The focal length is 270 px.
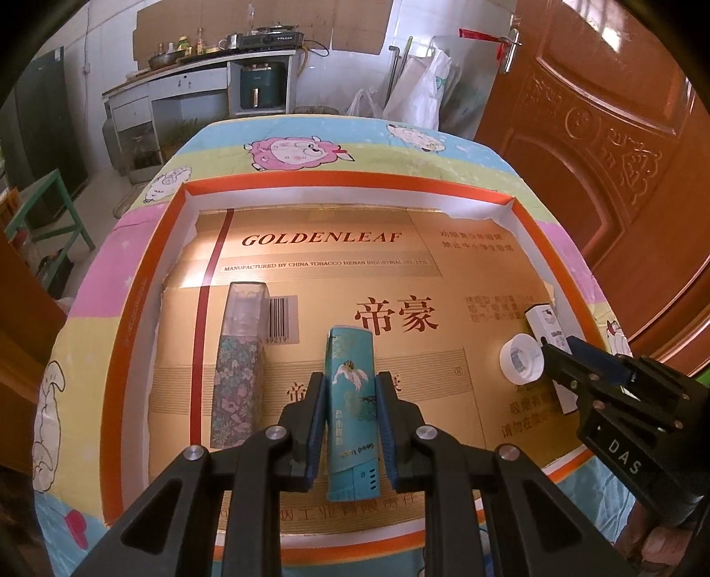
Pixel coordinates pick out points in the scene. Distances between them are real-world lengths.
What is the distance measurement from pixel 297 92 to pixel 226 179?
1.756m

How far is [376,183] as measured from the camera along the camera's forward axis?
199mm

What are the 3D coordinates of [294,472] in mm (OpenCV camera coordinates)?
(-17, 47, 67)

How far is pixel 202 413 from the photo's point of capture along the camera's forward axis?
112 millimetres

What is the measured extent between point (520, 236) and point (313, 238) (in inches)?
7.40

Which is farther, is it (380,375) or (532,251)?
(532,251)

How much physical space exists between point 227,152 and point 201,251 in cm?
18.8

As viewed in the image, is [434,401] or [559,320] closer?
[434,401]

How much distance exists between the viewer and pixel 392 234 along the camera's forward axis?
0.647ft

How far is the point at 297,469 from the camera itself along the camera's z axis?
68mm

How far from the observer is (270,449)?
0.232ft

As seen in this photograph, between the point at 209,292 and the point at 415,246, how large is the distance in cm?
14.2

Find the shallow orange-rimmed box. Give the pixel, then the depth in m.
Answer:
(133,310), 0.111 m

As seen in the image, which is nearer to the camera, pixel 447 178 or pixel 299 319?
pixel 299 319

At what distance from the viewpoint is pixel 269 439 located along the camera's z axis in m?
0.075

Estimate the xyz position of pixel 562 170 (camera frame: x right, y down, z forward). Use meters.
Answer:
(0.516, -0.345, 0.453)

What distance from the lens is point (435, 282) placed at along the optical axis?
0.173 m

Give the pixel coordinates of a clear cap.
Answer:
(246, 309)

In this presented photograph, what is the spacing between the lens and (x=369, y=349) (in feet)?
0.431
